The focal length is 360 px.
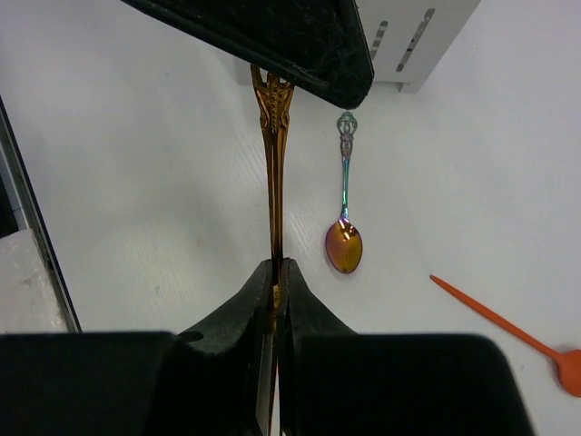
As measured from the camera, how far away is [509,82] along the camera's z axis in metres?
0.379

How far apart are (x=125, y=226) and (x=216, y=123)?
0.134 meters

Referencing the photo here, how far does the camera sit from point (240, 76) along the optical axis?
14.15 inches

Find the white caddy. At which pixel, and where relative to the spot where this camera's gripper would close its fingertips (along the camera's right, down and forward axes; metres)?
(408, 36), offset (0.101, -0.169, 0.142)

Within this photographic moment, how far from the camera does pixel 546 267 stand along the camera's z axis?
0.342m

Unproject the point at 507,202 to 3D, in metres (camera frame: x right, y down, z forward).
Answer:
(0.213, -0.018, 0.354)

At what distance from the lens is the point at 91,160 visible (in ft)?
1.154

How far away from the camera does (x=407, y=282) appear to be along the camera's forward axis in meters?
0.336

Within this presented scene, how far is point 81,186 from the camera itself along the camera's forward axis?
0.346m

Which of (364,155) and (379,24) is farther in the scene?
(364,155)

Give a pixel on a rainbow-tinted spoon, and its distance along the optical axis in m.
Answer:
(344, 243), 0.323 m

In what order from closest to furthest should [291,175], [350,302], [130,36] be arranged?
[350,302]
[291,175]
[130,36]

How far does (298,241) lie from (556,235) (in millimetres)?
254

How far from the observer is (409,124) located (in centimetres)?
36.6

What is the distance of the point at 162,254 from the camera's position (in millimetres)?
336

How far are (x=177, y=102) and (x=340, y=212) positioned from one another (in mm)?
200

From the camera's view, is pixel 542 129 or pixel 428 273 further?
pixel 542 129

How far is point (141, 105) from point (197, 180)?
0.100 m

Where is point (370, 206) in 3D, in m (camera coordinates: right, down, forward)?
(0.076, -0.014, 0.349)

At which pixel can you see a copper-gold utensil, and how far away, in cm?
[274,163], 13.6 cm
